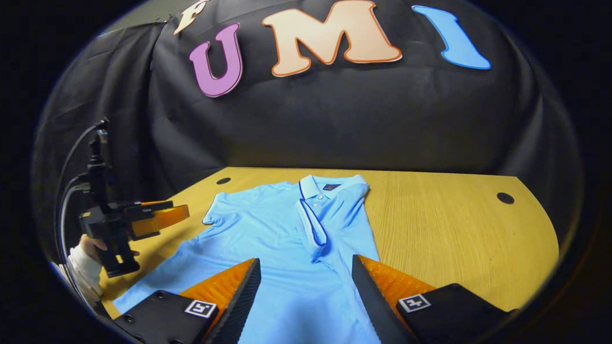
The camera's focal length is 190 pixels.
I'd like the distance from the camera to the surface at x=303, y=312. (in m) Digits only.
0.154

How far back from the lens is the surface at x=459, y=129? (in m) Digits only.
0.352

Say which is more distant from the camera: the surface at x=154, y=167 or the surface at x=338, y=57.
surface at x=154, y=167

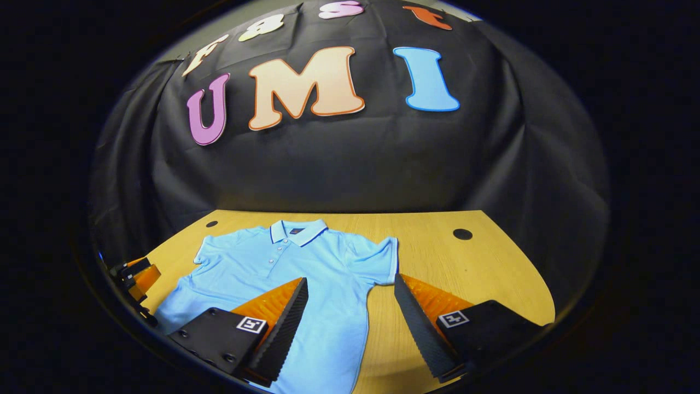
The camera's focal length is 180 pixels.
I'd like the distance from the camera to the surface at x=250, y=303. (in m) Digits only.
0.083

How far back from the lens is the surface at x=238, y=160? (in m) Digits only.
0.506

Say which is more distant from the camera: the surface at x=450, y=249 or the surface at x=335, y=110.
surface at x=335, y=110

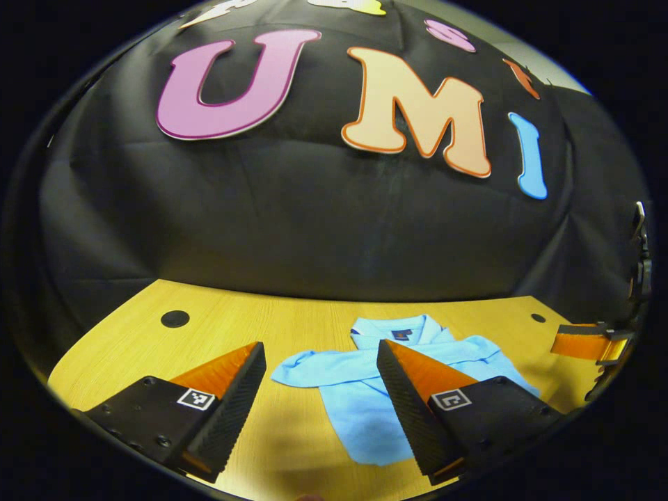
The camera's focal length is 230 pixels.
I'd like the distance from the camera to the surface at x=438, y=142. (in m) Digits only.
0.344

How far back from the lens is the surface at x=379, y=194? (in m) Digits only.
0.372

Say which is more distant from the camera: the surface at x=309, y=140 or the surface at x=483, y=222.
surface at x=483, y=222

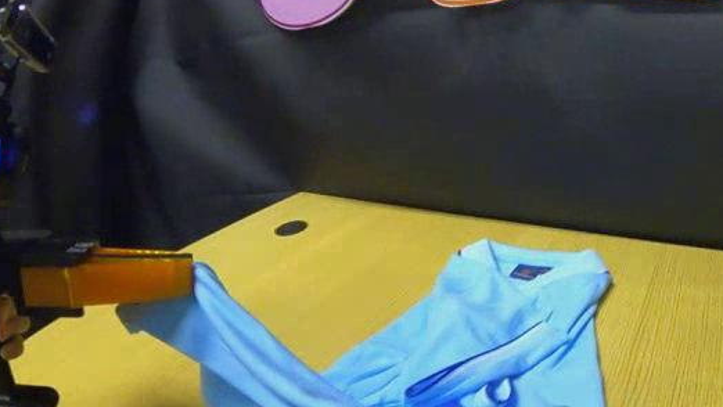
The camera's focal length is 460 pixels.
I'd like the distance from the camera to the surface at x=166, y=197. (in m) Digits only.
1.039

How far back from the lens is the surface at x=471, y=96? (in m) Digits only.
0.547

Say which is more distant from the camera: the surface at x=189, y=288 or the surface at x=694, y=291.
surface at x=694, y=291

